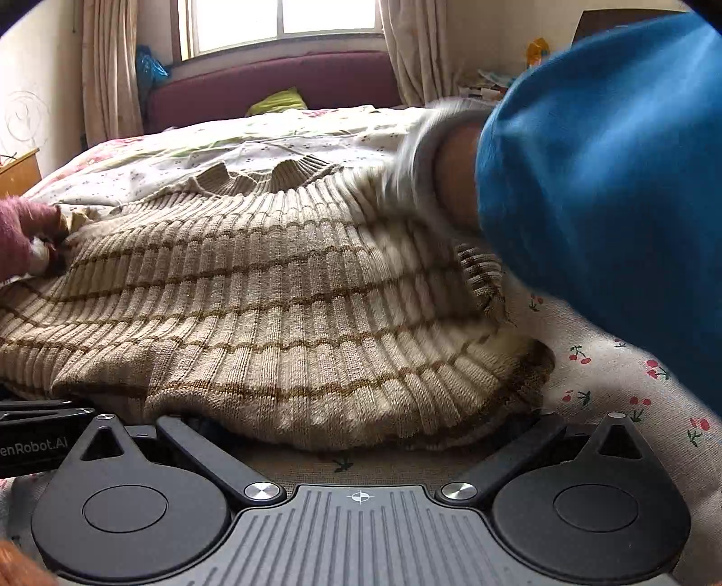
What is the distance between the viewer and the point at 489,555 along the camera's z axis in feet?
0.13

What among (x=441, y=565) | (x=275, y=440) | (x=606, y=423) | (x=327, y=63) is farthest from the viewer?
(x=327, y=63)

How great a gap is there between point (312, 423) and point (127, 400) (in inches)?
2.93

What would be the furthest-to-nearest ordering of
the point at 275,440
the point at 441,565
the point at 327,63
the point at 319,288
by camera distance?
the point at 327,63, the point at 319,288, the point at 275,440, the point at 441,565

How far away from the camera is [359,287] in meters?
0.13

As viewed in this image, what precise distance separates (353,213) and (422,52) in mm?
1927

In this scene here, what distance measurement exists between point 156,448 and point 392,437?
0.07 m

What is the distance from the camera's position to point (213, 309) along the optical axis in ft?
0.41

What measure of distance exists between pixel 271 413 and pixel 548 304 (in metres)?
0.16

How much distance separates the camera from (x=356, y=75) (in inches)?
64.41

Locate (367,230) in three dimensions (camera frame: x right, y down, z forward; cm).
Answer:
(0.2, -3.8, 15.3)

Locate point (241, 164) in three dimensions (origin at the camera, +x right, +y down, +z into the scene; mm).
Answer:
(-172, -211, 426)

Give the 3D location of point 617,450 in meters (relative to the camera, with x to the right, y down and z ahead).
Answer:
(0.068, 0.037, 0.065)

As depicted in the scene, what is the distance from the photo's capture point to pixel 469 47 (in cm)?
146.7

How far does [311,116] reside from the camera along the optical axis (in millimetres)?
810

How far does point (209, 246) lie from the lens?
143mm

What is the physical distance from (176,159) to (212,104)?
1.67 metres

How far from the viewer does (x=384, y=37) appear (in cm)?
159.4

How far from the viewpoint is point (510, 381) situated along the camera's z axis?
0.315 feet

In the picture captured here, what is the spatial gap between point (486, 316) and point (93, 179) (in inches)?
24.86

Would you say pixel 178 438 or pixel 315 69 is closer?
pixel 178 438

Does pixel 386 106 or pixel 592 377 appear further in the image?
pixel 386 106

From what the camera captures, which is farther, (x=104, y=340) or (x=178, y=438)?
(x=104, y=340)
